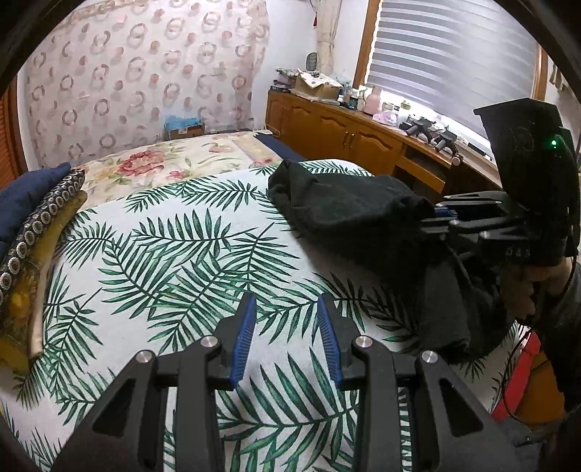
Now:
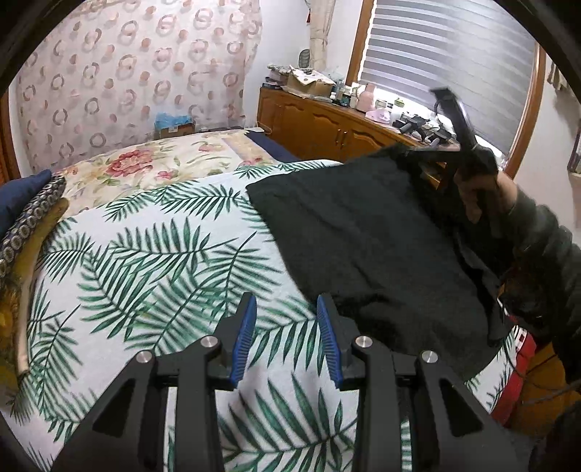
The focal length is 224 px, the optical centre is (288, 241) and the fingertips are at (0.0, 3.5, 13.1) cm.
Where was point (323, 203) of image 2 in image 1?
[338, 197]
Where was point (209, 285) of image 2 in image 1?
[231, 268]
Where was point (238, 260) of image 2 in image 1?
[258, 246]
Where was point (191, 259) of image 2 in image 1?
[213, 246]
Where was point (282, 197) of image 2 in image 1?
[298, 191]
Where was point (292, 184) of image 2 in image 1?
[307, 179]
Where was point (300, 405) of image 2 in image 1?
[317, 379]
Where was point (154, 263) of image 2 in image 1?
[177, 248]
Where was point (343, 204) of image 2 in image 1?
[356, 199]
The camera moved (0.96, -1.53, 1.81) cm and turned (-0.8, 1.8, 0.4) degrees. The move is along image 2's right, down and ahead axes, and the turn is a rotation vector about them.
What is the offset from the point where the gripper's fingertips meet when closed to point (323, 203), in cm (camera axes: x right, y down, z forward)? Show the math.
Same point in image 1: (338, 197)
Lens distortion: small
With the camera's turn undone = (338, 197) rotated by (0.8, -1.8, -0.4) degrees = (330, 194)
Parallax in y = 194 - 203 = -9 px, too small to triangulate
Depth by eye ~ 28.1 cm
Right of the camera = (x - centre x) * depth / focal length = (323 - 288) * 28.1 / 224 = 4.4 cm
Down from the camera = (y - centre y) * depth / focal length = (203 - 241) * 28.1 / 224 = -4.8 cm
From the fingertips = (right, down, depth) - fingertips = (4.4, -4.8, 28.1) - (0.0, 3.5, 13.1) = (4.4, -8.3, 15.0) cm
Between the fingers? no
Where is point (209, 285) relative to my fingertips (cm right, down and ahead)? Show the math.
Same point in image 1: (231, 268)
Lens distortion: small
With the camera's turn undone = (231, 268) rotated by (0.8, -1.8, -0.4) degrees = (224, 265)
Parallax in y = 265 - 285 = -20 px
Pixels from centre = 265 - 241 = 24 px
Depth = (focal length * move down - pixels from centre * move ahead) / parallax = (224 * (-1.53) - 24 * 1.81) / (-20) = (-342.72 - 43.44) / (-20) = -386.16 / (-20) = 19.3 cm
Right of the camera ~ -7.2 cm
Down from the camera ~ 4.0 cm
From the fingertips = (right, down, depth) - fingertips = (-7.2, 4.0, 19.3) - (0.0, 3.5, 13.1) = (-7.2, 0.5, 6.2) cm
Between the fingers? no
